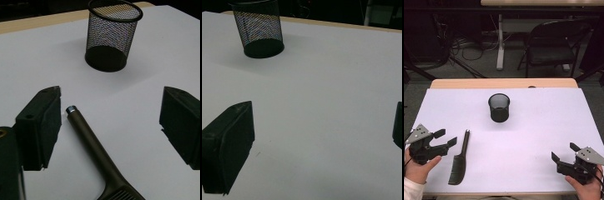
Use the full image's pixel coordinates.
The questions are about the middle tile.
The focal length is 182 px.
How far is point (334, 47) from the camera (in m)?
0.37
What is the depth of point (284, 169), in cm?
17.6
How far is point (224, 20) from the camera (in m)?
0.53
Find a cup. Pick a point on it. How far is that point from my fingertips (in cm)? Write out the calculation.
Where the fingertips would meet: at (321, 113), depth ≈ 11.2 cm
Cup: at (258, 28), depth ≈ 31.2 cm
Ahead = object depth − fingertip depth = 31.2 − 11.2 = 20.0 cm
Right of the fingertips ≈ -9.4 cm
Down from the fingertips ≈ -13.2 cm
Distance = √(ahead² + right² + down²) = √(20.0² + (-9.4)² + (-13.2)²) = 25.7 cm
